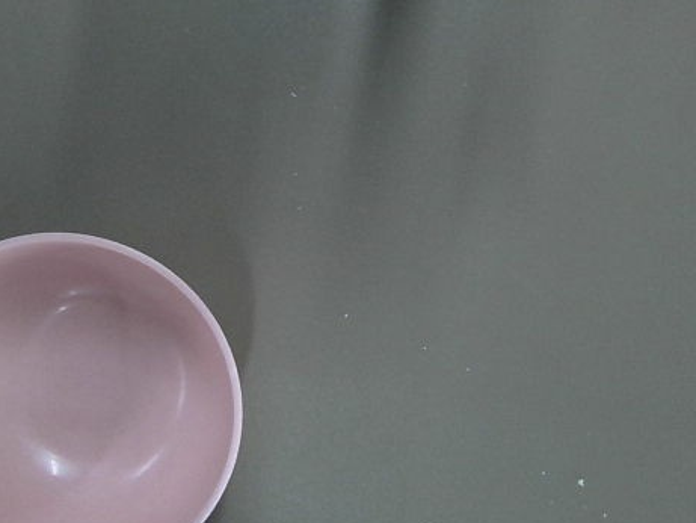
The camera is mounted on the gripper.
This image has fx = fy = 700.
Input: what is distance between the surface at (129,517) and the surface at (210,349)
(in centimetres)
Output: 8.0 centimeters
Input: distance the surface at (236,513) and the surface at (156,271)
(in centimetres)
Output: 13.1 centimeters
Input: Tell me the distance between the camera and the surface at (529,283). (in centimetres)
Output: 32.7 centimeters
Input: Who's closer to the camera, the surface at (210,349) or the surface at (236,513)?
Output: The surface at (210,349)
